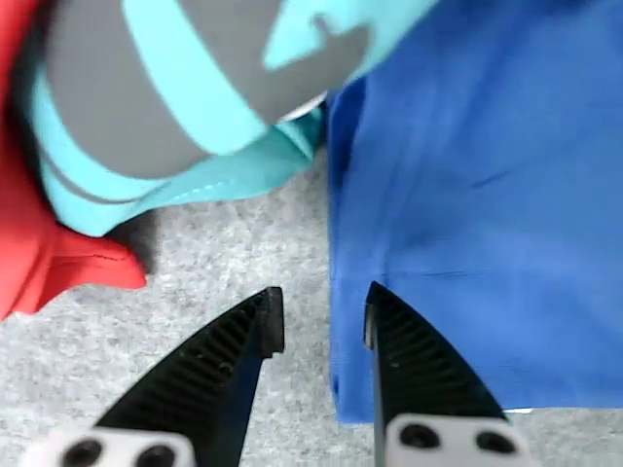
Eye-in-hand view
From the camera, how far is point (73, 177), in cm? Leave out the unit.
9

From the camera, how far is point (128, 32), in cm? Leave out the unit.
6

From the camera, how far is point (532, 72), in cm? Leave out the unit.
13

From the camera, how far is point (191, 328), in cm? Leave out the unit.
17

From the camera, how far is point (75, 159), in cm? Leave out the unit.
8

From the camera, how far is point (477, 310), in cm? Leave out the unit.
16

